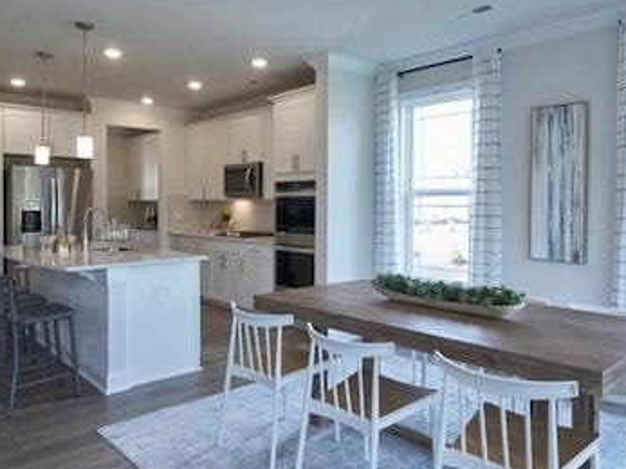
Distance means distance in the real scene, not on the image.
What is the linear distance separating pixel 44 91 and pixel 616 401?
6.62m

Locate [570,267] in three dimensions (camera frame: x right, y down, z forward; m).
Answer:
(1.97, 0.25, 3.97)

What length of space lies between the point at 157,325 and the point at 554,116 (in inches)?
134

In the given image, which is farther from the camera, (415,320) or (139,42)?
(139,42)

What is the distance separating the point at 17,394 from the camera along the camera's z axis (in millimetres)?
3661

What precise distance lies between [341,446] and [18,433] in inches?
72.3

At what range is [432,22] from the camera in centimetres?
398

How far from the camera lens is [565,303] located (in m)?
4.00

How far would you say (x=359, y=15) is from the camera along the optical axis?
3842mm

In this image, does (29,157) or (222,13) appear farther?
(29,157)

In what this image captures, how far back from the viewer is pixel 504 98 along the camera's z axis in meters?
4.33

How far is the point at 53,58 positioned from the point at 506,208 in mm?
4328

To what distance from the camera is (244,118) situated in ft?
21.4

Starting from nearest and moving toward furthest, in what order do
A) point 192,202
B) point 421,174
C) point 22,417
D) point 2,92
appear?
point 22,417 → point 421,174 → point 2,92 → point 192,202

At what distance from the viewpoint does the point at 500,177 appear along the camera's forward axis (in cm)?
436

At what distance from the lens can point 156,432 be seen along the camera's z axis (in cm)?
309

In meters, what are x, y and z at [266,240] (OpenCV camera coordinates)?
(-0.53, 0.07, 6.02)

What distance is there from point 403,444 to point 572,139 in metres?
2.56

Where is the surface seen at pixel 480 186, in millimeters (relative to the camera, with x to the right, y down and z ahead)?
(1432, -411, 4425)

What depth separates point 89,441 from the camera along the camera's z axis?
3001mm

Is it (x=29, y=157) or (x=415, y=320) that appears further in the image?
(x=29, y=157)

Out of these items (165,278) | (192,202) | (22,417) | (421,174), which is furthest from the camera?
(192,202)

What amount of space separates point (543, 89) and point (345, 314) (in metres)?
2.70
